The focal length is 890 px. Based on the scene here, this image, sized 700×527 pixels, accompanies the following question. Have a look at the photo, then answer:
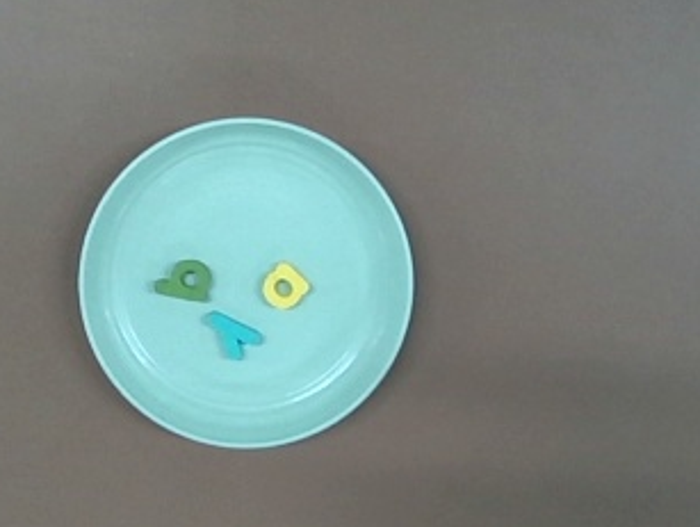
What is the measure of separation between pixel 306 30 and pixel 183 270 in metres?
0.160

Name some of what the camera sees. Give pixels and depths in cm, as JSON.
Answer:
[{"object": "green plate", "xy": [178, 398], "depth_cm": 54.3}]

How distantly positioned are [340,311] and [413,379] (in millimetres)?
65

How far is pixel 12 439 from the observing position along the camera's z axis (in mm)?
546

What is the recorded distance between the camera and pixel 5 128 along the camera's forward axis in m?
0.520

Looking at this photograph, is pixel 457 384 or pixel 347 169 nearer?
pixel 347 169

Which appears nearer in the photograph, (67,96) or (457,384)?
(67,96)

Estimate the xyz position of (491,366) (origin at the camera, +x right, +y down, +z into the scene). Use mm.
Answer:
(88, 65, 567)

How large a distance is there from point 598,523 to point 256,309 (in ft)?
0.871

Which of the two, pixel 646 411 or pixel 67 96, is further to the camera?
pixel 646 411

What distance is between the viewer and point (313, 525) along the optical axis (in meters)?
0.572

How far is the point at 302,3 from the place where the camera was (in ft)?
1.729

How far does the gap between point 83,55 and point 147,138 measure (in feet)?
0.199

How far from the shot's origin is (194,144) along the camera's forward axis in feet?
1.698

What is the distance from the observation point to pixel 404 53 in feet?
1.761

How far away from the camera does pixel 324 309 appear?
54.9 cm

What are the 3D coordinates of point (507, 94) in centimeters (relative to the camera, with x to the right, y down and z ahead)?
(9.2, -10.0, 54.6)

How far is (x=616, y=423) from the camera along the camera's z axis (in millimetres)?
579
